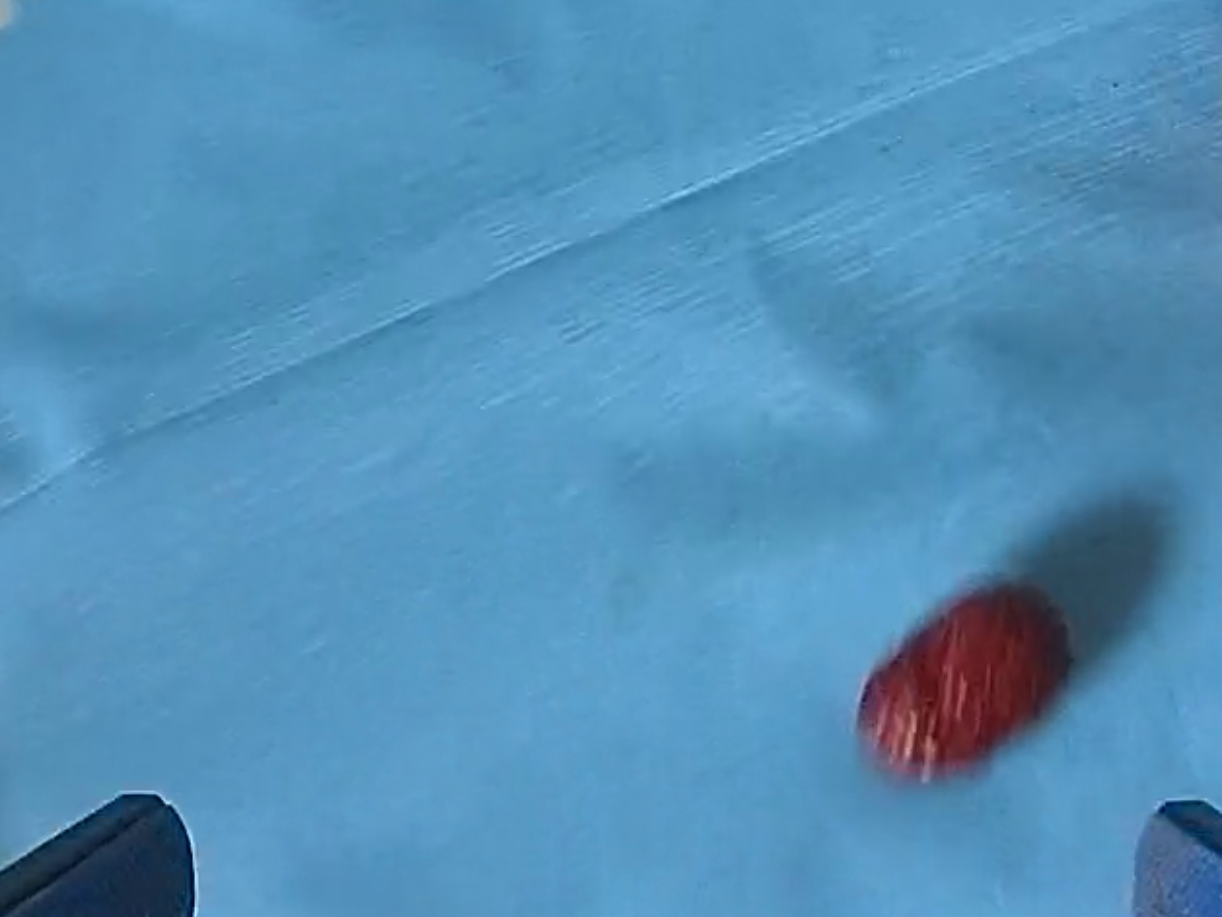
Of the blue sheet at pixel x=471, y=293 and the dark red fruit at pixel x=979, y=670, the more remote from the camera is the blue sheet.
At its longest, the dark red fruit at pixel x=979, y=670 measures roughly 3 cm.
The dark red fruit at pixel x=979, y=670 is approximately 2 cm in width.
